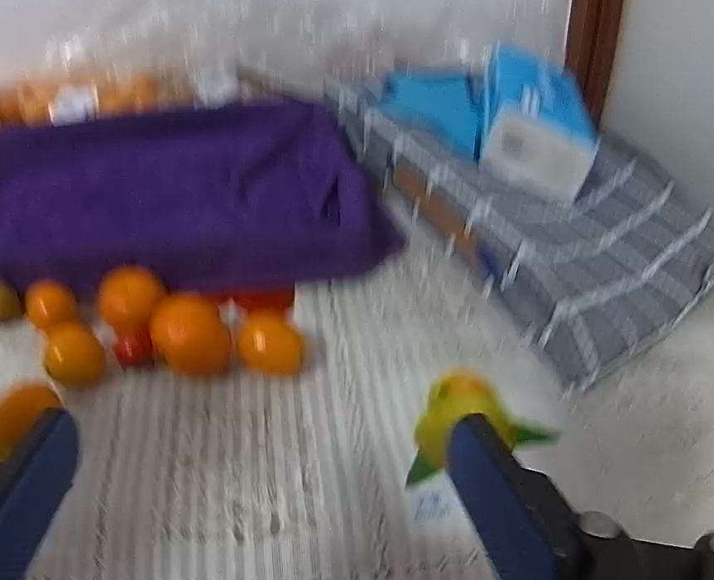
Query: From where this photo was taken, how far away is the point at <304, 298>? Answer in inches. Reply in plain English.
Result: Judging by eye, the point at <304, 298> is 12.3 inches from the camera.
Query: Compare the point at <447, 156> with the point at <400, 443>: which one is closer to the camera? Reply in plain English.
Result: For the point at <447, 156> versus the point at <400, 443>, closer to the camera is the point at <400, 443>.
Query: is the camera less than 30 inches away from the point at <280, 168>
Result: yes
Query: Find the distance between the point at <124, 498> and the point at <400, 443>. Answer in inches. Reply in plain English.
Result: The vector from the point at <124, 498> to the point at <400, 443> has a length of 5.3 inches.
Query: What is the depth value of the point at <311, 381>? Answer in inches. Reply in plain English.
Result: The point at <311, 381> sits 10.6 inches from the camera.
